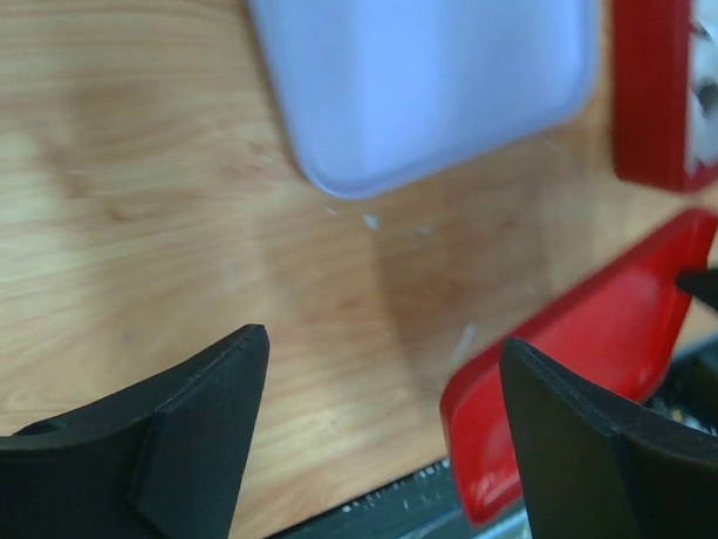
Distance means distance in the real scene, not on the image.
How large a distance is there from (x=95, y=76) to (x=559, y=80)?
0.284 meters

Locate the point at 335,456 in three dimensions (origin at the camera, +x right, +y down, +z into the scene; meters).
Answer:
(-0.017, 0.140, 0.379)

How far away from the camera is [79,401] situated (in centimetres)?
28.0

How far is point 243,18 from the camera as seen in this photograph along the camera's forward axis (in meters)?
0.249

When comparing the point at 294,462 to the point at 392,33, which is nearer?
the point at 392,33

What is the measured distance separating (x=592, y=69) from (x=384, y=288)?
207 mm

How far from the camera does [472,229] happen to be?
0.360 meters

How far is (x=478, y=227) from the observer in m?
0.361

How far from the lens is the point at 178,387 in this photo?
0.094 meters

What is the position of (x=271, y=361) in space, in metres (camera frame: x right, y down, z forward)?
(-0.056, 0.059, 0.326)

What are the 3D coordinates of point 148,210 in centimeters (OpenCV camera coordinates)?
(-10.7, -3.0, 26.2)

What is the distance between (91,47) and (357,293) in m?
0.196

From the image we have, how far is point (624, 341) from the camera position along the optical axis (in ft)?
0.973

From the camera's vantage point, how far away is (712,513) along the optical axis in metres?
0.050

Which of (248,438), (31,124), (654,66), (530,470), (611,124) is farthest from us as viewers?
(611,124)

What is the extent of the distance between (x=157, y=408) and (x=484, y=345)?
355mm

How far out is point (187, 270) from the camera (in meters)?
0.281

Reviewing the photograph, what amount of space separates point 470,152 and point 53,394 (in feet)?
0.909

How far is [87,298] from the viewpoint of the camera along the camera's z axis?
264mm

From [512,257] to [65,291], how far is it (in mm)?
296

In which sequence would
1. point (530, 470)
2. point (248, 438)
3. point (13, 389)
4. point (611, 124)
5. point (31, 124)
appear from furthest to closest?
point (611, 124) > point (13, 389) > point (31, 124) > point (248, 438) > point (530, 470)

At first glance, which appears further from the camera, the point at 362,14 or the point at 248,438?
the point at 362,14

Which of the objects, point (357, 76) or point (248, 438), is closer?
point (248, 438)
